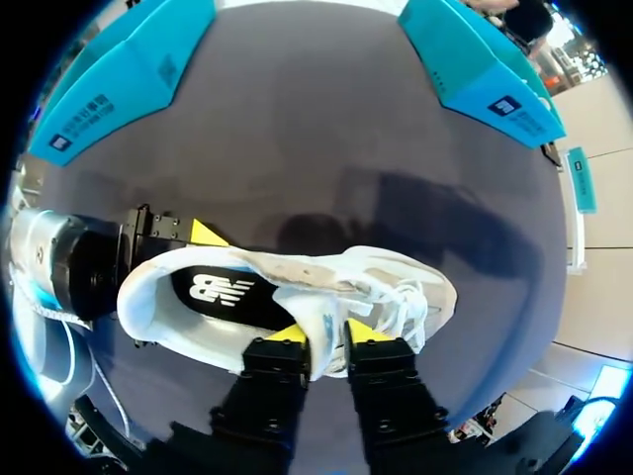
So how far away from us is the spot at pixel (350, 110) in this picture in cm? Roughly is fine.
22 cm

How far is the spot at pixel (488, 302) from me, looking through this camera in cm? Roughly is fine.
26 cm

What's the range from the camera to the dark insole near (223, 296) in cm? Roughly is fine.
16 cm

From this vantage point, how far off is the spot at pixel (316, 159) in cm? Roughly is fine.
21 cm

